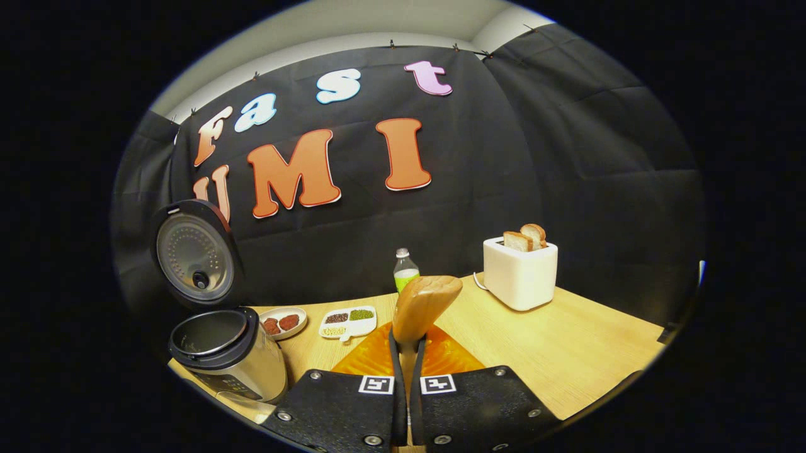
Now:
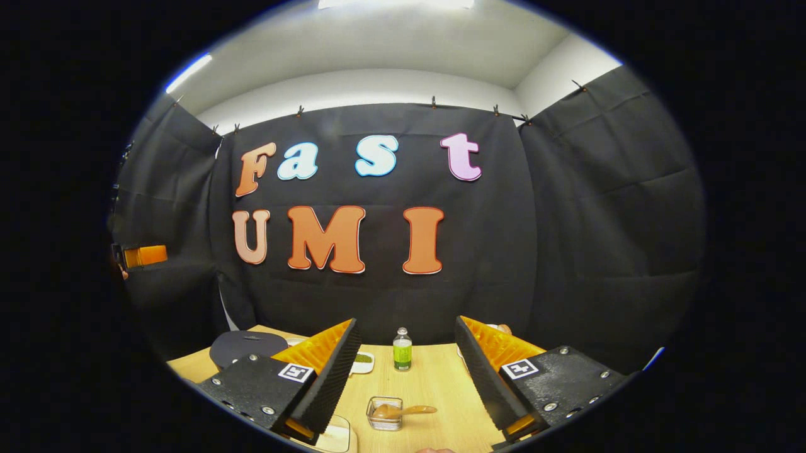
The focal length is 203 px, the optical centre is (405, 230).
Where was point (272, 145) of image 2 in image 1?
[228, 108]
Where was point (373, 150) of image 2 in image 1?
[334, 82]
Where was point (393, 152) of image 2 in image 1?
[356, 80]
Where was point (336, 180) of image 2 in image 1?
[297, 115]
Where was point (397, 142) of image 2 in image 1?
[359, 72]
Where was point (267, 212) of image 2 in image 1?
[226, 167]
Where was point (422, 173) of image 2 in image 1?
[390, 91]
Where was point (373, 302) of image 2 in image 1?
[358, 236]
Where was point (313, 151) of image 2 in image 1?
[271, 98]
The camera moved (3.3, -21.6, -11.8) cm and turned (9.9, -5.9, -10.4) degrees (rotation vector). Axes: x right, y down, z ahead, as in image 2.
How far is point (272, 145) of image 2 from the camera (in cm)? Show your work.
Same point in image 1: (228, 108)
Lens distortion: too large to triangulate
Depth ≈ 77.4 cm
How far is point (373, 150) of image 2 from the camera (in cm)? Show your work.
Same point in image 1: (334, 82)
Lens distortion: too large to triangulate
Depth ≈ 82.9 cm
